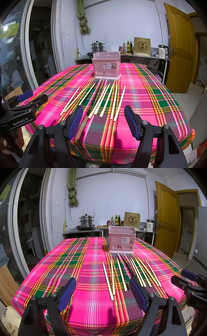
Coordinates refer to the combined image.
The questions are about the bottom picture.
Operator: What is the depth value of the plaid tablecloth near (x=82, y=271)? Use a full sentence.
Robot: Relative to the camera, the plaid tablecloth near (x=82, y=271) sits at a depth of 28.6 cm.
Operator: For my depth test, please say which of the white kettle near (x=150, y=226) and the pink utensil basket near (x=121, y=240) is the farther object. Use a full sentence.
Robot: Checking the white kettle near (x=150, y=226) against the pink utensil basket near (x=121, y=240), the farther from the camera turns out to be the white kettle.
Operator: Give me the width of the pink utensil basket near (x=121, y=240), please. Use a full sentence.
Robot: The breadth of the pink utensil basket near (x=121, y=240) is about 13.9 cm.
